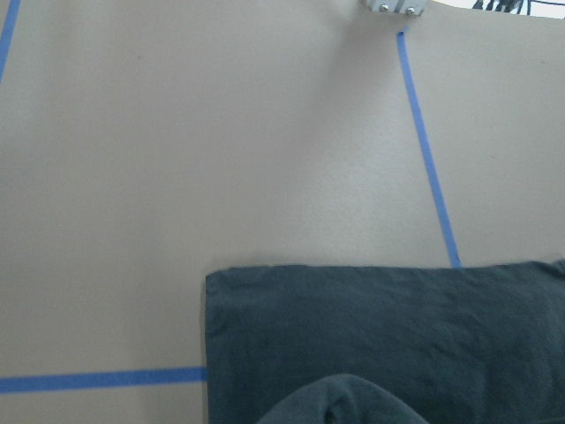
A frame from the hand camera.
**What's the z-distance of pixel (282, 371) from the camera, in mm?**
Roughly 302mm.

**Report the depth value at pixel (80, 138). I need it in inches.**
It's 13.9in away.

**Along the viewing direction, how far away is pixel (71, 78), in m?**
Roughly 0.376m.

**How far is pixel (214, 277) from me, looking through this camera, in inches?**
12.6in or so.

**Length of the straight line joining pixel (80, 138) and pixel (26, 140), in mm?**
~42mm

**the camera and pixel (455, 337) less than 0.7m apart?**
Yes.

